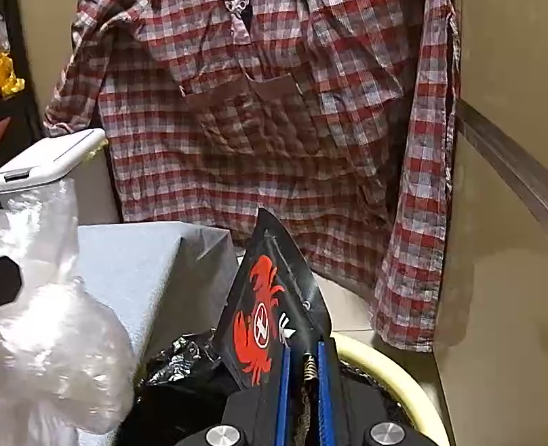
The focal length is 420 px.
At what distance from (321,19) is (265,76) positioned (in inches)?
9.28

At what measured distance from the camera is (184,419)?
30.9 cm

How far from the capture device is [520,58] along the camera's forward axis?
269 millimetres

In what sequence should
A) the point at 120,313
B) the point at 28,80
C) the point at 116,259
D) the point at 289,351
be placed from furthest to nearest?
the point at 28,80
the point at 116,259
the point at 120,313
the point at 289,351

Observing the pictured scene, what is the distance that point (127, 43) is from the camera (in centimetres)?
78.5

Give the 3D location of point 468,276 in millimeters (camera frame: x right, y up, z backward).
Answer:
(211, -56, -416)

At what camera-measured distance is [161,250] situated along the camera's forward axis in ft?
1.512

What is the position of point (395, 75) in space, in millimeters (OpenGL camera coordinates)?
(153, 193, -499)

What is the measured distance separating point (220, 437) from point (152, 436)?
0.900ft

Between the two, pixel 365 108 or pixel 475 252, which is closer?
pixel 475 252

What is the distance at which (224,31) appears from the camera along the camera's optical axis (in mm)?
742

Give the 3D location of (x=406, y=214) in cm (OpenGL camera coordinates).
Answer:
(17.4, 1.3, -53.0)

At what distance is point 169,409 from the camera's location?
11.99 inches

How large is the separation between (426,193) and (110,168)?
67.9 cm

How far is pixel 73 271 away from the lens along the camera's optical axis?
0.159 metres

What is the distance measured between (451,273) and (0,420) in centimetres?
48.1

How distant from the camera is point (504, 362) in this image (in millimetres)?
318

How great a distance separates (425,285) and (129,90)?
70.2 cm

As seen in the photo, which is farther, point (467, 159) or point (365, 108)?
point (365, 108)

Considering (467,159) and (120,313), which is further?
(467,159)

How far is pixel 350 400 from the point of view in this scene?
0.091m

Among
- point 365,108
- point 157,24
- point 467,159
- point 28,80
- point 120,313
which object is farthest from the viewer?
point 28,80

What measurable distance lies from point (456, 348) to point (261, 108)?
54.3cm
